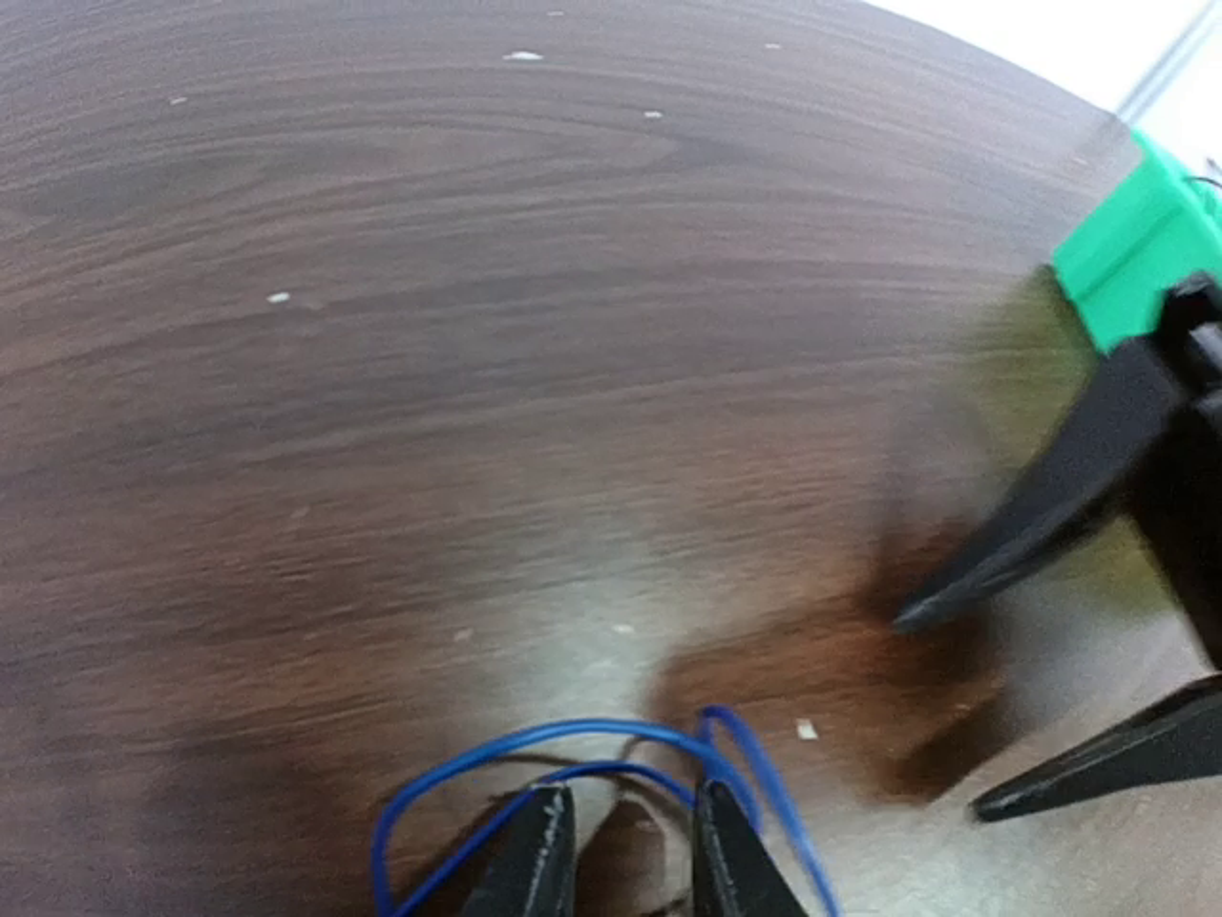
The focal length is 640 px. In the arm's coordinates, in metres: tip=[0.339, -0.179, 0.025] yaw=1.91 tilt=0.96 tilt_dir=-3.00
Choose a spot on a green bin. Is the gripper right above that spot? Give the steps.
Green bin: pixel (1156, 234)
Going straight down, the gripper lands at: (610, 809)
Offset right in the image ≈ 0.206 m
Offset up in the image ≈ 0.180 m
Image right, in the arm's axes = (cos(yaw), sin(yaw)) = (cos(1.91), sin(1.91)) = (-0.333, 0.943)
Image up, in the arm's axes = (-sin(yaw), cos(yaw)) = (-0.943, -0.333)
Move = offset right · image right + offset up · image up = 0.206 · (-0.333, 0.943) + 0.180 · (-0.943, -0.333) = (-0.238, 0.134) m
Target = tip + move = (0.339, -0.179) + (-0.238, 0.134) = (0.101, -0.045) m
Distance to move = √((-0.238)² + 0.134²) = 0.273 m
Lined up (within 0.02 m)? 0.273 ≥ 0.02, so no
